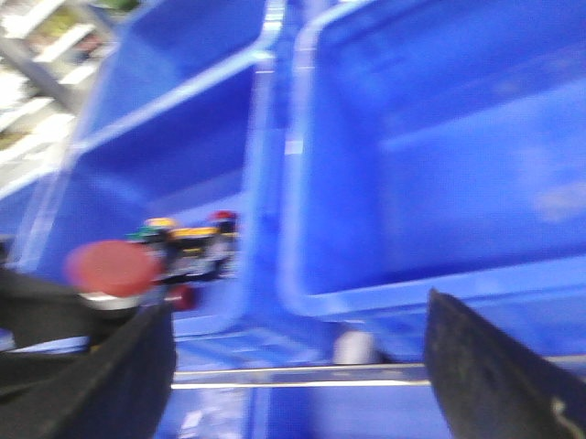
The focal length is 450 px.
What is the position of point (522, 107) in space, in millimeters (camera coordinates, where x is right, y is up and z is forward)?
(232, 105, 465)

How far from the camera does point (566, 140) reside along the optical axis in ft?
1.40

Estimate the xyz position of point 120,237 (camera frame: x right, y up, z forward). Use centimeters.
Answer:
(-30.2, -4.7, 77.4)

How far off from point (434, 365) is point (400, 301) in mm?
182

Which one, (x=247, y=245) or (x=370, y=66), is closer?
(x=247, y=245)

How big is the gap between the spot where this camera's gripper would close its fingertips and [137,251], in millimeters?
131

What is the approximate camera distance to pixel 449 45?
0.47 meters

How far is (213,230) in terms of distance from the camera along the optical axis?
2.002ft

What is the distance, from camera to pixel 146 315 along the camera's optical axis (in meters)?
0.10

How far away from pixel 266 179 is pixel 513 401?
0.36 meters

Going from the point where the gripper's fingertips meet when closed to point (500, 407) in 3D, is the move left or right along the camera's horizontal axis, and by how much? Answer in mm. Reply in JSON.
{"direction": "right", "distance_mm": 35}

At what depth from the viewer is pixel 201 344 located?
40.6 cm

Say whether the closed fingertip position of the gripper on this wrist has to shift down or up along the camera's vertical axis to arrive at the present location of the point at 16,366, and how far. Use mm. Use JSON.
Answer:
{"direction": "down", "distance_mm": 39}

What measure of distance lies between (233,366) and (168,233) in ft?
0.78

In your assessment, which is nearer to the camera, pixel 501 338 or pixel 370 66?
pixel 501 338

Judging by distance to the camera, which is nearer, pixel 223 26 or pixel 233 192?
pixel 233 192

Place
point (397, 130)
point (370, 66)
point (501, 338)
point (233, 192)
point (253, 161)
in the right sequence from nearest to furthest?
point (501, 338) < point (253, 161) < point (370, 66) < point (397, 130) < point (233, 192)

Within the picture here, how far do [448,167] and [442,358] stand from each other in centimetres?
40.8

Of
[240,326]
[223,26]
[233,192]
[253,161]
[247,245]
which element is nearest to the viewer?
[240,326]

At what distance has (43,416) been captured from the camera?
6.9cm

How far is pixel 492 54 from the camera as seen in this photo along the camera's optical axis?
476 millimetres

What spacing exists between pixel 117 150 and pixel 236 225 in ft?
0.82

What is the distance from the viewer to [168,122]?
632mm

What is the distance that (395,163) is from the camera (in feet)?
1.73

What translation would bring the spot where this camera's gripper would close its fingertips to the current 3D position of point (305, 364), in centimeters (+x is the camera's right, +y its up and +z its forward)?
(0.9, -13.0, 35.5)

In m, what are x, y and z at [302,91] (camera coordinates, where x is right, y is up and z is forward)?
(0.006, 0.115, 0.433)

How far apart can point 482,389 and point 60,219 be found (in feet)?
2.42
